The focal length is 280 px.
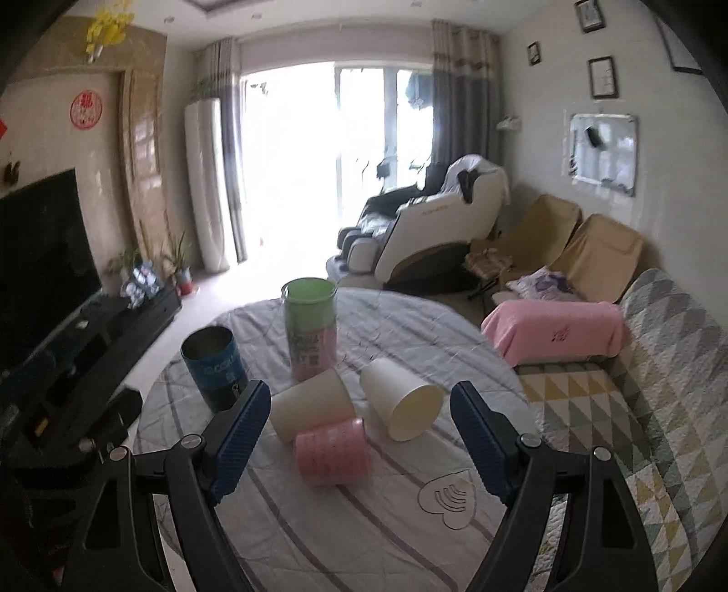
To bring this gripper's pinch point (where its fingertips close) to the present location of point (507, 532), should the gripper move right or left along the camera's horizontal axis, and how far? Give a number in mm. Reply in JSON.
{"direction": "right", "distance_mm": 31}

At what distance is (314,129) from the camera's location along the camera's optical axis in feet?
8.70

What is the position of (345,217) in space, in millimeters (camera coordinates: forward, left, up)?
(2856, 144, 995)

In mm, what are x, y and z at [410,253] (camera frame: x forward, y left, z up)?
(1791, -333, 381)

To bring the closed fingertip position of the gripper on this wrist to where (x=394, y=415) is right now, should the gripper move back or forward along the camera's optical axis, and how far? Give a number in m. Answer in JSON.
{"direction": "forward", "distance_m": 0.137}

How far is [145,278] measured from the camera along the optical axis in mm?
1579

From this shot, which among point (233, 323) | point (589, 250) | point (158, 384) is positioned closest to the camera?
point (158, 384)

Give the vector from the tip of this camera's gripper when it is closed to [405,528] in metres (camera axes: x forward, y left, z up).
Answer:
(0.073, -0.042, -0.165)

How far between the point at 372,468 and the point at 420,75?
316.1cm

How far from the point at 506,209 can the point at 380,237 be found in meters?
1.39

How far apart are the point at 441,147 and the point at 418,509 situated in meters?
2.68

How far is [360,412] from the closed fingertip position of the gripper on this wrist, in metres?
0.22

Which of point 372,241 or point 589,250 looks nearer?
point 589,250

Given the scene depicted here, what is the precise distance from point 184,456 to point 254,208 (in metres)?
3.22

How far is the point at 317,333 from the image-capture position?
33.8 centimetres

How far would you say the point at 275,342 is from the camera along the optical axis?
453 millimetres

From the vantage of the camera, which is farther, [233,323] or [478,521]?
[233,323]

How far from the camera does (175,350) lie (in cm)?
149.4

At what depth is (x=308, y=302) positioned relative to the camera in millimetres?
313

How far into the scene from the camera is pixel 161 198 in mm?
1803

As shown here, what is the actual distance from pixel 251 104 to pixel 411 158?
1.93 meters

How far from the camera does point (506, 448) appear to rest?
0.222ft

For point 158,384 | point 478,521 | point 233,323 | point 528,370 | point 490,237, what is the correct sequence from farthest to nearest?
1. point 490,237
2. point 528,370
3. point 233,323
4. point 158,384
5. point 478,521

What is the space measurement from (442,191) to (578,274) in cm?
131.8

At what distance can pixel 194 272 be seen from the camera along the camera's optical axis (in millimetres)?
2517

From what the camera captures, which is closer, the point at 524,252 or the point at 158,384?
the point at 158,384

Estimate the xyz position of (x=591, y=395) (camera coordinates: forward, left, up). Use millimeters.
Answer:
(688, -799, -288)
